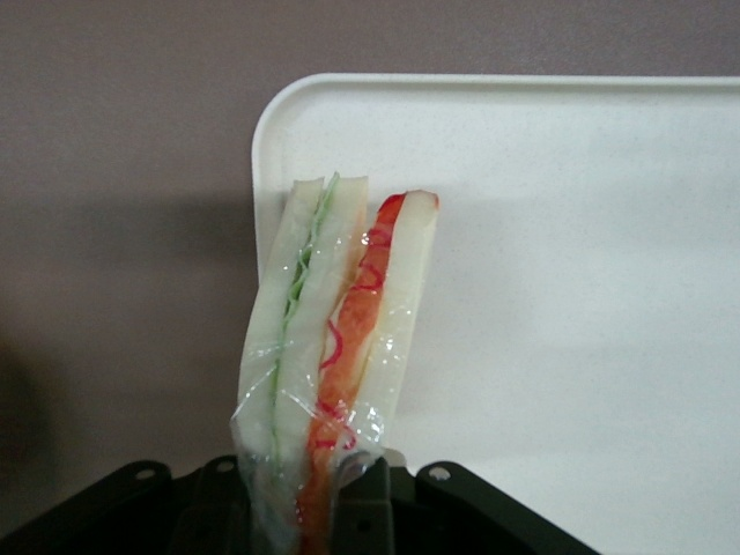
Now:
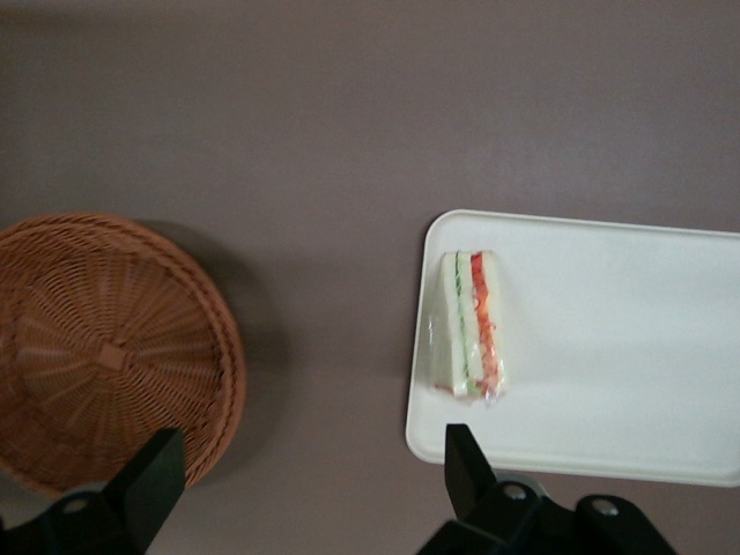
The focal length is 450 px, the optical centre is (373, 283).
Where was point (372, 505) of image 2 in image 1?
out of view
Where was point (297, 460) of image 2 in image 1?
out of view
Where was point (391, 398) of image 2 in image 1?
hidden
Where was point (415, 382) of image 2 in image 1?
hidden
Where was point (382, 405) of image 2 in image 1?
hidden
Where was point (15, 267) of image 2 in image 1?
out of view
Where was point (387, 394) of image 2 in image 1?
hidden
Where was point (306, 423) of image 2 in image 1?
hidden
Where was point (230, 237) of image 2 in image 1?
out of view
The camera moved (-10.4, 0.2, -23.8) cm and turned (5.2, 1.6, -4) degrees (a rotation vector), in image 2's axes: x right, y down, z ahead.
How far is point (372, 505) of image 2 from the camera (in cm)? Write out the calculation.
Match in image 1: out of view, so can't triangulate
Depth by eye ~ 50.0 cm
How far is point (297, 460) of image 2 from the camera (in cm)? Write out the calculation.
Match in image 1: out of view, so can't triangulate
Depth by eye ~ 49.2 cm
